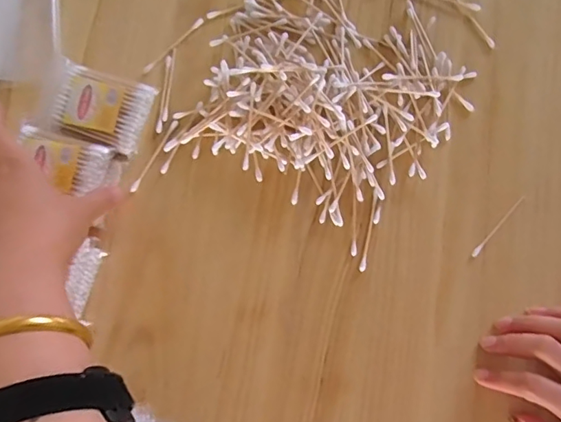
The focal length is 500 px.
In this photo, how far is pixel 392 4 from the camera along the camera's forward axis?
455mm

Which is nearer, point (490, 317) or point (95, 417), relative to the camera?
point (95, 417)

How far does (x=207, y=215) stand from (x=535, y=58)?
1.062ft

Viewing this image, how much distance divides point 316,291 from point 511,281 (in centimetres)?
16.4

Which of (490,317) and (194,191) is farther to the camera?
(194,191)

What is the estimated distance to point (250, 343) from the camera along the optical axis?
41.6 cm

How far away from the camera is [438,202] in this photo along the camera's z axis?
41.2 cm

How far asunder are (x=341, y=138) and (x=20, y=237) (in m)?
0.238

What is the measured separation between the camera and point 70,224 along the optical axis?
0.360m

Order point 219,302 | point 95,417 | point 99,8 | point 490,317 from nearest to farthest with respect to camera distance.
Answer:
1. point 95,417
2. point 490,317
3. point 219,302
4. point 99,8

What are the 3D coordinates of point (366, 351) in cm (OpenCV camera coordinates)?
(7.2, 11.5, 40.0)

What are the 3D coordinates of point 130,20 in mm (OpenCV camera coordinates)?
(-133, -174, 489)

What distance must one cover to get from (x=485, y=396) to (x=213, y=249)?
0.829 feet

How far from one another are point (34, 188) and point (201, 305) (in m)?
0.151

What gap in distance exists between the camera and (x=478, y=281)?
0.397 m

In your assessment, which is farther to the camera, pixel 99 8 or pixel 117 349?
pixel 99 8

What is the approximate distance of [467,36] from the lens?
1.433ft

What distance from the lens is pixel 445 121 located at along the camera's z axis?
0.421m

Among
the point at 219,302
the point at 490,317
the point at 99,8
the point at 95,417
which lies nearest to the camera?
the point at 95,417

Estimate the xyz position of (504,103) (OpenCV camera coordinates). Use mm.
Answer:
(201, -96, 423)

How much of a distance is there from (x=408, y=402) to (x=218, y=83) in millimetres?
310

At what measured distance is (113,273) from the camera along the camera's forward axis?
17.61 inches

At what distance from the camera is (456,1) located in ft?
1.458
